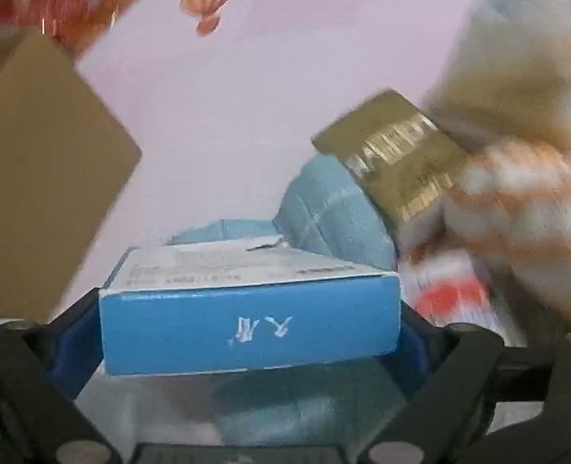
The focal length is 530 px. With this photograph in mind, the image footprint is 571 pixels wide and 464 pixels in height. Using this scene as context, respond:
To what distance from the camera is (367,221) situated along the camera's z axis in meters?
0.239

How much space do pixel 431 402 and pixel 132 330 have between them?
0.058 meters

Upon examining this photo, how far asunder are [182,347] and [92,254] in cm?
28.1

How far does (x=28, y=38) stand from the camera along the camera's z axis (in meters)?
0.286

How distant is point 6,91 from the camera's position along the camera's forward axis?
280 millimetres

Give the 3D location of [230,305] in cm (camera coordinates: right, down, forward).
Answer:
(-1.1, 1.5, 10.3)

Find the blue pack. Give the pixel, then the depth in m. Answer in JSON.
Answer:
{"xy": [250, 320], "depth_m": 0.104}

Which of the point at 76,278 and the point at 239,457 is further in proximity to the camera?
the point at 76,278

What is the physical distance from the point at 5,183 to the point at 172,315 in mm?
244

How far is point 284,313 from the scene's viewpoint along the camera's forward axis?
0.105m

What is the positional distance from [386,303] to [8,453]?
78mm

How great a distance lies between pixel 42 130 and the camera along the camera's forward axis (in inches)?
12.14

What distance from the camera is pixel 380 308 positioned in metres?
0.109

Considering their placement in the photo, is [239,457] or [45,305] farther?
[45,305]

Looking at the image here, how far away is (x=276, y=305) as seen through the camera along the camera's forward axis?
0.105 metres

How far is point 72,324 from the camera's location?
10.3 centimetres

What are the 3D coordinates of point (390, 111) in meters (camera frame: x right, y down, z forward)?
(0.057, -0.064, 0.277)
